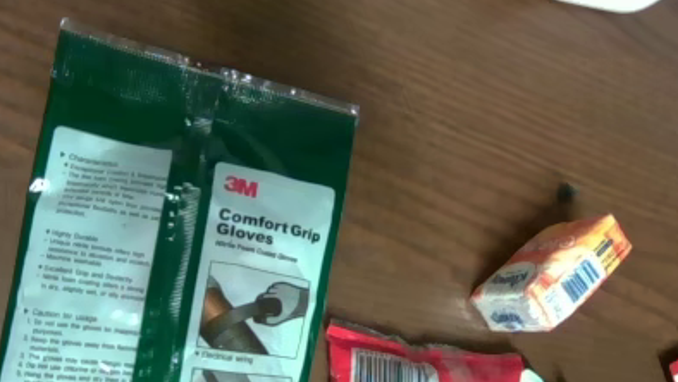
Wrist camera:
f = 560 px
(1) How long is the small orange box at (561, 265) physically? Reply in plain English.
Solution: 0.086 m.
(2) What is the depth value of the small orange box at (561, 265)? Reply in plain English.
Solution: 0.280 m, roughly.
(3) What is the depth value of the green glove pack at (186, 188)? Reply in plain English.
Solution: 0.253 m, roughly.
